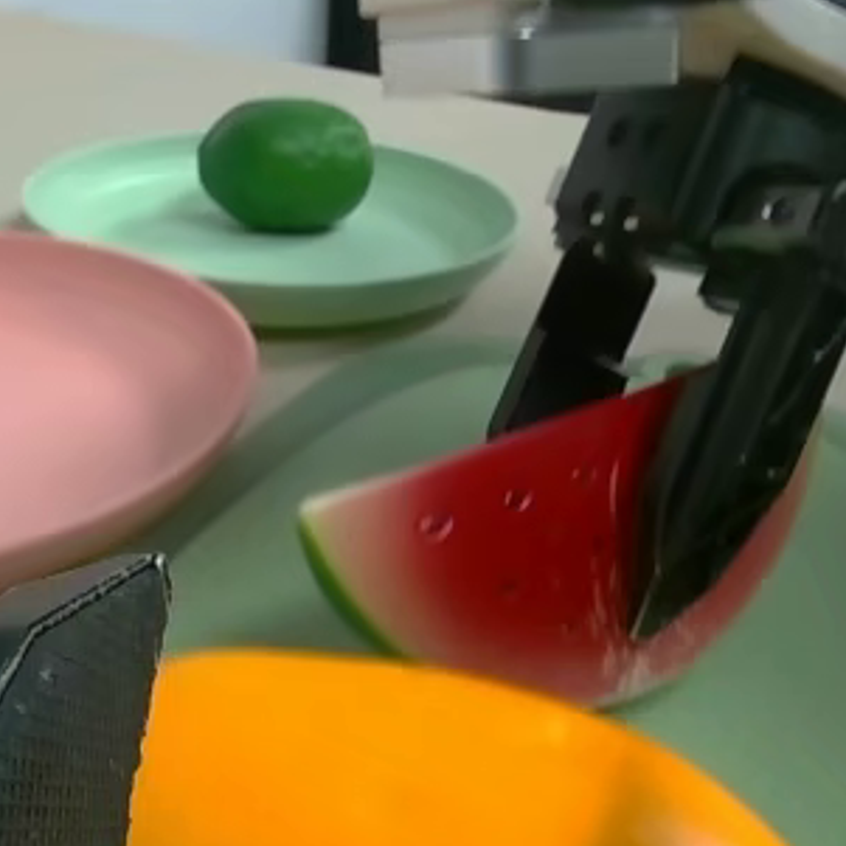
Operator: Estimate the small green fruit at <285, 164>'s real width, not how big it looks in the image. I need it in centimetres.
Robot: 7.0 centimetres
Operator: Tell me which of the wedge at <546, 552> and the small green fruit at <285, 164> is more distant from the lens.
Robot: the small green fruit
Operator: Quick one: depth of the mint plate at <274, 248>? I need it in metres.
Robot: 0.450 metres
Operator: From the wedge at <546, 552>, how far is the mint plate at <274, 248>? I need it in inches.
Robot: 11.1 inches
